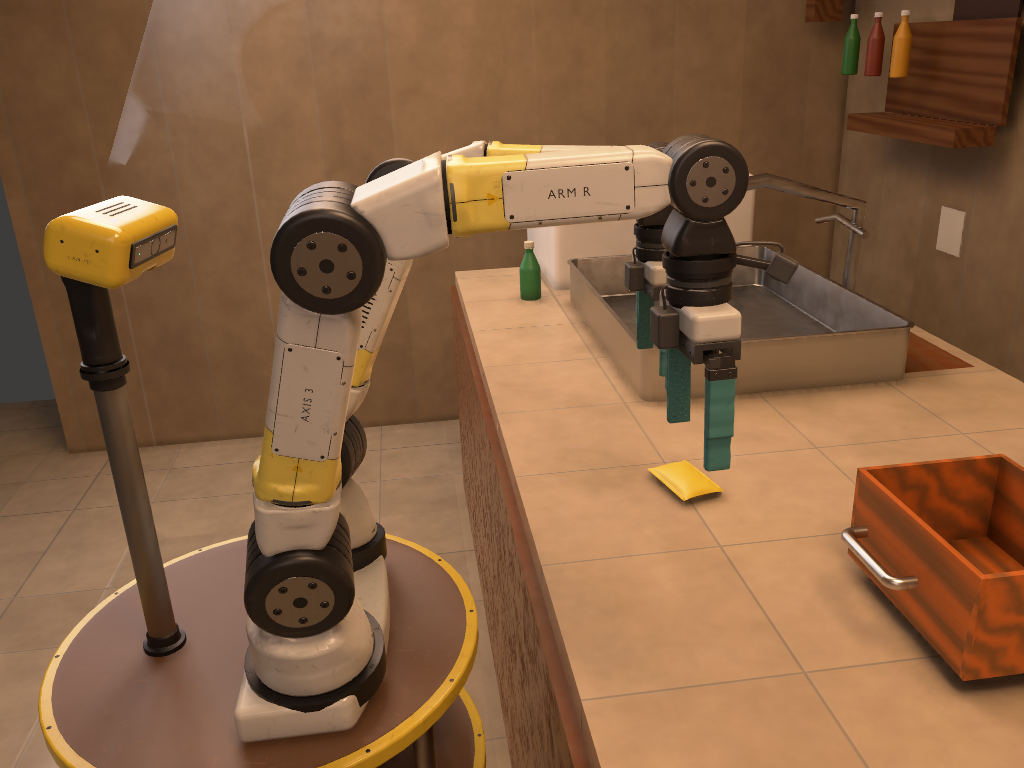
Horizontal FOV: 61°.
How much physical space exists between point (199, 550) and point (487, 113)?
2673 mm

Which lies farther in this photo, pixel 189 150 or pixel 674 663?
pixel 189 150

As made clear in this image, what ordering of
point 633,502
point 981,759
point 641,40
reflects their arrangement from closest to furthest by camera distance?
point 981,759 < point 633,502 < point 641,40

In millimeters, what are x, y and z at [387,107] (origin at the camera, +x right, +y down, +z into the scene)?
(-513, -1139, 3603)

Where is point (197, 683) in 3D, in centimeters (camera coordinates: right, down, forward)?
(-40.3, 38.4, 112.2)

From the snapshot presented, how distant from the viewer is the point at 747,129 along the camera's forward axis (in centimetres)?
382.9

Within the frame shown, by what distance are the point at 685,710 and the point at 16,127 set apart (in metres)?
3.526

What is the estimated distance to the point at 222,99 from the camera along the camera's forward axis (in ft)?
11.519

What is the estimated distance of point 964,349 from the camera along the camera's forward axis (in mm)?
3155

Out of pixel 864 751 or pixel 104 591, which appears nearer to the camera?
pixel 864 751

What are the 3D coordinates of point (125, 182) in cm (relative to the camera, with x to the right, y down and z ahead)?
(-157.9, -82.3, 357.4)

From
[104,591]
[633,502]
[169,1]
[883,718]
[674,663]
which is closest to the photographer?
[883,718]

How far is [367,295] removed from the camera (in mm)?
799

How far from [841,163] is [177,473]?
3212 millimetres

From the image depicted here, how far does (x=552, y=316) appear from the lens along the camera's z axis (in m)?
2.554

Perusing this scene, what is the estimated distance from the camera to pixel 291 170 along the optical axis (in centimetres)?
364.2

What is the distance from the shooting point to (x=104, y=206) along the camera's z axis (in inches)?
38.54

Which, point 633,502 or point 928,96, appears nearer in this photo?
point 633,502

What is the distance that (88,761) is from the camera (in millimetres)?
1004

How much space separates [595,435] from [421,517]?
1.649m

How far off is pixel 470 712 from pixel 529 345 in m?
1.134

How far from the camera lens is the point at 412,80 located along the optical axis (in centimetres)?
357.9

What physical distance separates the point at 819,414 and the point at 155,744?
1.376 metres
